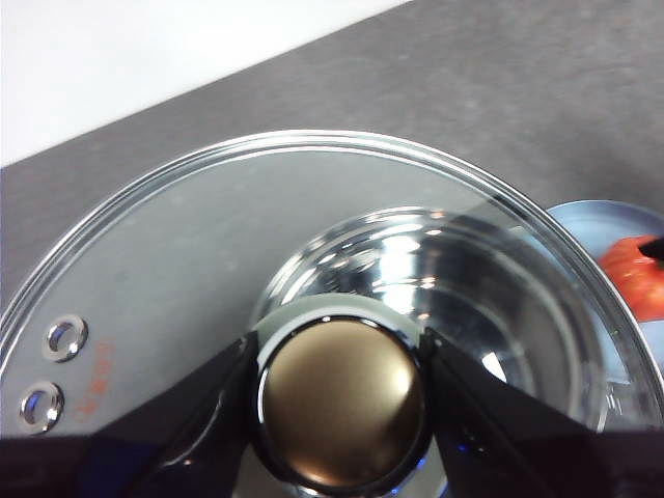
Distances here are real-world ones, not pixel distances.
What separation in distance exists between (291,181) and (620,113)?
0.609 m

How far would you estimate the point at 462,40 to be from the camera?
2.487 ft

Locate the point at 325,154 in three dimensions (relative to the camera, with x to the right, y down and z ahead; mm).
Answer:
(-6, -39, 192)

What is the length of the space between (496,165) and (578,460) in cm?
58.0

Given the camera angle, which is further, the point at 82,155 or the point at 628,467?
the point at 82,155

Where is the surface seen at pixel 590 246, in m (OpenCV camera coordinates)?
(0.273, -0.004, 0.515)

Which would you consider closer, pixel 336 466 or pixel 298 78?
pixel 336 466

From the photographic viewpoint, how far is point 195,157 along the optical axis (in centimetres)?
18.8

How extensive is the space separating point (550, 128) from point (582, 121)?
4.3cm

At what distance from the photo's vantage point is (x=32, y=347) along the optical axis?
16.0cm

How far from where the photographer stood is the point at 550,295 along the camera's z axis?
0.173 metres

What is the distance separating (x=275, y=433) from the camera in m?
0.104

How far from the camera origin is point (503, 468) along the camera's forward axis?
81 mm

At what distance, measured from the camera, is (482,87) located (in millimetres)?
687

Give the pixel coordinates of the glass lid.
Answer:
[209,250]

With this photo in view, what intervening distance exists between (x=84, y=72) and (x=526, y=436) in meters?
0.729

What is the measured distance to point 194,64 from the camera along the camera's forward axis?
70.8 cm

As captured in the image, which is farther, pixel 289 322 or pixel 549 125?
pixel 549 125
